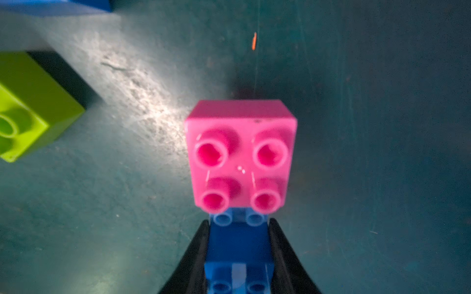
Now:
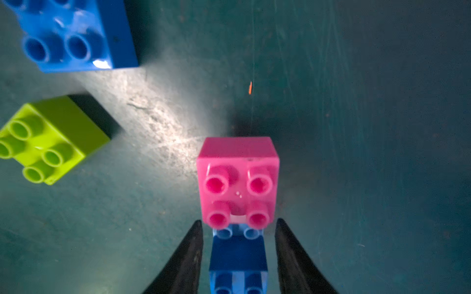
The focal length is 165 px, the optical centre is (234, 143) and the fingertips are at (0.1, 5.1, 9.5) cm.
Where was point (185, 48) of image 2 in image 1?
out of view
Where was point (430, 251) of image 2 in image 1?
[448, 238]
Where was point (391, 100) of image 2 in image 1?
[429, 58]
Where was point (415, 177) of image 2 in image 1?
[444, 154]
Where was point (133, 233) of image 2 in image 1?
[122, 219]
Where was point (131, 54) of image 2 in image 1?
out of view
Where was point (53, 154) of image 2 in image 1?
[4, 122]
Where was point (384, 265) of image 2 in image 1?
[396, 253]
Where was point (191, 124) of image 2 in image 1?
[182, 90]
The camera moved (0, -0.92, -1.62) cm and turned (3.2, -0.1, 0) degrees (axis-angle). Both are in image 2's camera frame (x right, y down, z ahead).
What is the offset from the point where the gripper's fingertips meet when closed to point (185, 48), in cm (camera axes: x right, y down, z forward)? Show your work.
Match in image 1: out of view, so can't triangulate
Estimated depth ≈ 8.3 cm
Right of the camera ≈ -2.5 cm
Down from the camera ≈ -4.5 cm
From the fingertips = (right, down, depth) - fingertips = (-2.5, -4.5, 8.3) - (0.1, 5.1, 9.5) = (-2.6, -9.6, -1.2) cm
Between the fingers? no
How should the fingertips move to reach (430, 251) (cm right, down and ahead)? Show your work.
Match in image 1: (448, 238)
Lens distortion: small
With the camera's turn undone = (448, 238) rotated by (-3.2, 0.1, 0) degrees = (456, 251)
Parallax in x = 456 - 430 = 26 px
Pixels from centre = 456 - 234 = 222 px
Depth = (focal length × move right - pixels from centre × move ahead) / parallax = (165 × 0 - 222 × (-1.62)) / 26 = (0 - (-359.64)) / 26 = 359.64 / 26 = 13.8 cm
Right of the camera ≈ 16.4 cm
Down from the camera ≈ 8.5 cm
From the fingertips = (right, down, depth) - fingertips = (16.4, 8.5, 13.8) - (0.1, 5.1, 9.5) = (16.3, 3.4, 4.3) cm
Between the fingers? no
